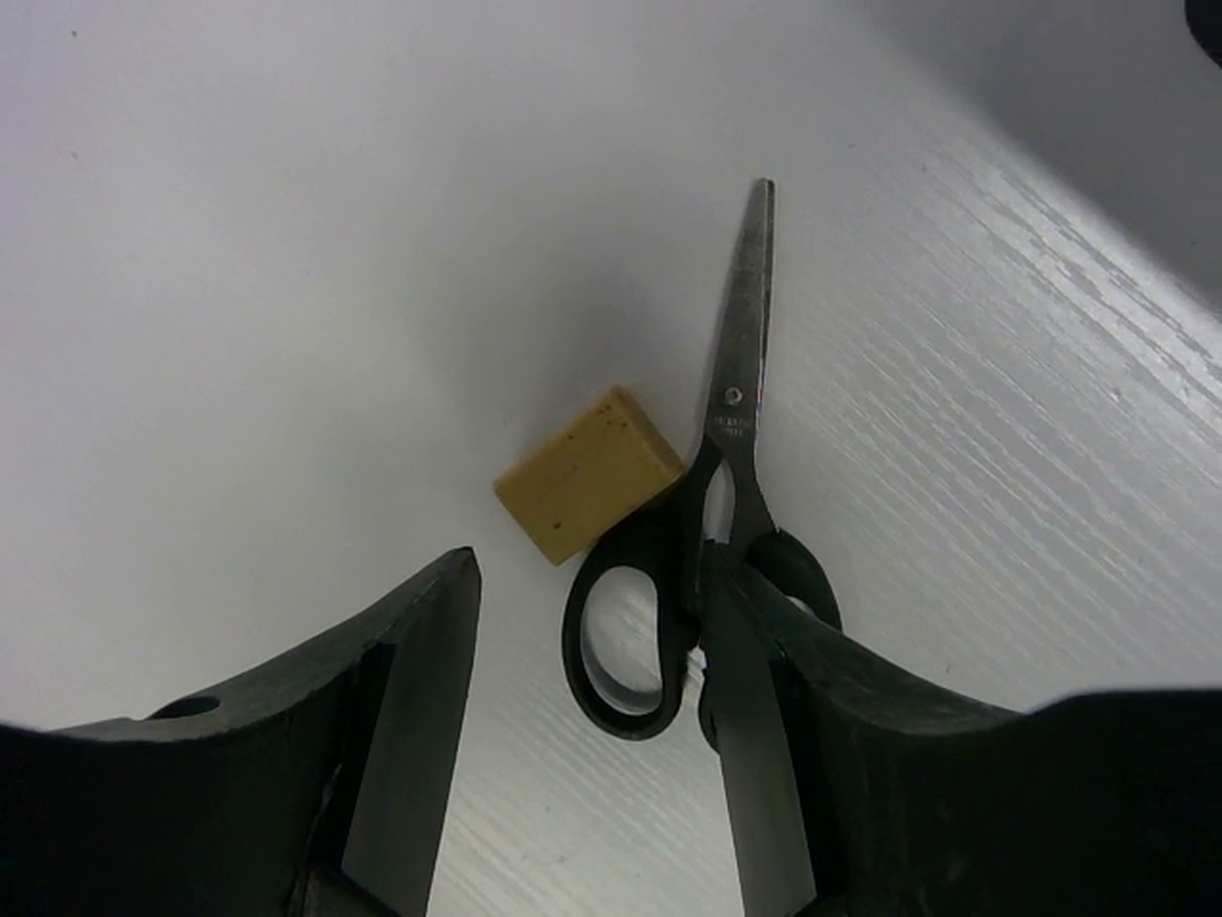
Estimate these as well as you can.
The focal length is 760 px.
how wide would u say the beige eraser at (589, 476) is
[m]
approx. 0.021 m
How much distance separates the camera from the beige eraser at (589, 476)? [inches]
approx. 5.9 in
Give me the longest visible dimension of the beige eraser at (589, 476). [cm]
approx. 3.4 cm
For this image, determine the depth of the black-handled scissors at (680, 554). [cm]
approx. 15.2 cm
